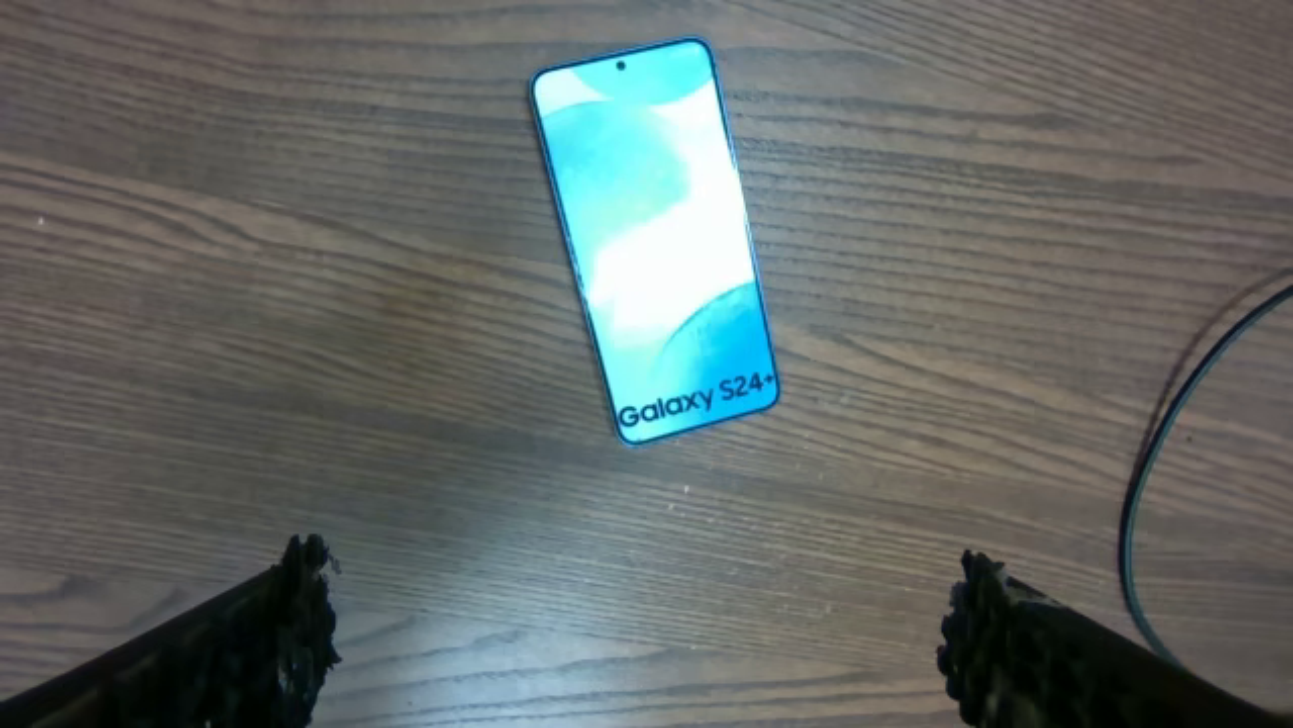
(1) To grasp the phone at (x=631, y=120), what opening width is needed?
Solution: roughly 0.075m
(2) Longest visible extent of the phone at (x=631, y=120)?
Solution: roughly 0.155m
